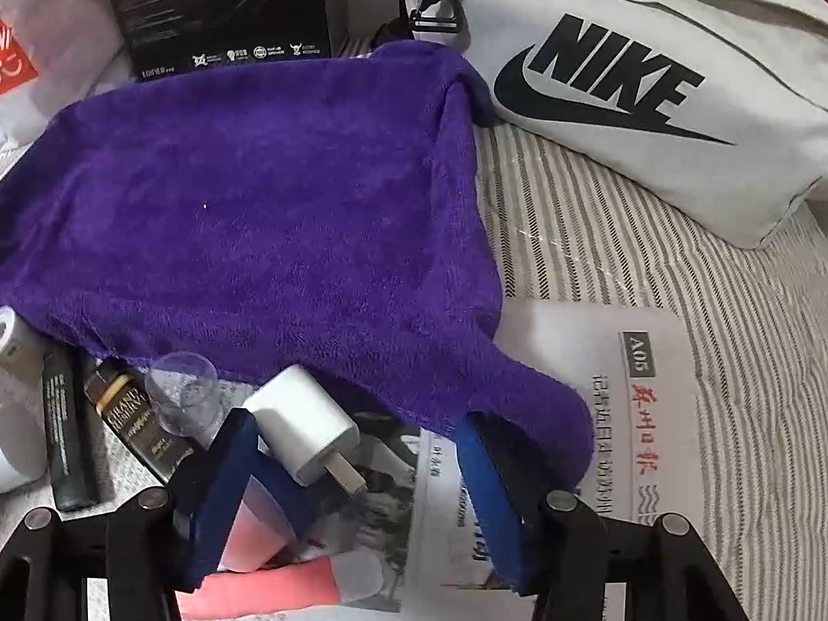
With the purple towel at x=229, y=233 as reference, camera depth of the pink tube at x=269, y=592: closer.
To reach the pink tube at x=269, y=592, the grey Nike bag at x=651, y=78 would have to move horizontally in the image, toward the left.
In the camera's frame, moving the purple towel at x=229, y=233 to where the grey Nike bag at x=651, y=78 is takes 21.4 centimetres to the right, 7.9 centimetres up and 5.2 centimetres back.
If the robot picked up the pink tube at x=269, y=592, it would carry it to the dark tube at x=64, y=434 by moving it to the left in the frame.
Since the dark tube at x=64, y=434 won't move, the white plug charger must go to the left in the image to meet it.
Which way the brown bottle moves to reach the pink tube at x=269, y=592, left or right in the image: right.
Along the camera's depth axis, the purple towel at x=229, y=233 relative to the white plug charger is farther.
